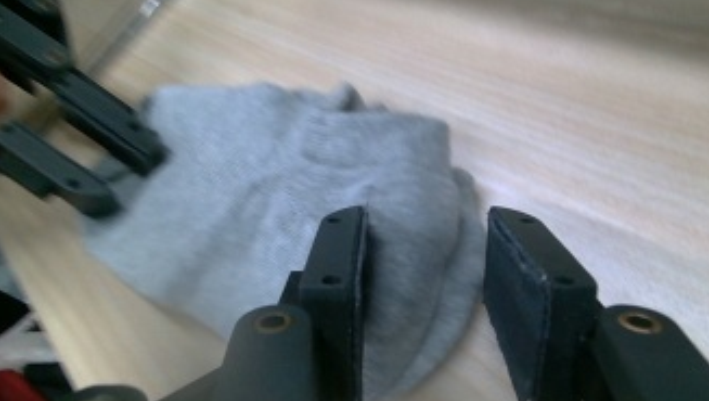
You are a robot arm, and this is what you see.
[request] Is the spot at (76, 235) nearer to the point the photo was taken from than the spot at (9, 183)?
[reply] Yes.
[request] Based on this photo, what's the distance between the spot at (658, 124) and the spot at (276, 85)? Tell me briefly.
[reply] 12.9 centimetres or so.
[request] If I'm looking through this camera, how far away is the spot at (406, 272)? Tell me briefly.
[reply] Close to 9.5 centimetres.
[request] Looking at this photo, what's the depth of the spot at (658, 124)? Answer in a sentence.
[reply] Its depth is about 11.0 centimetres.
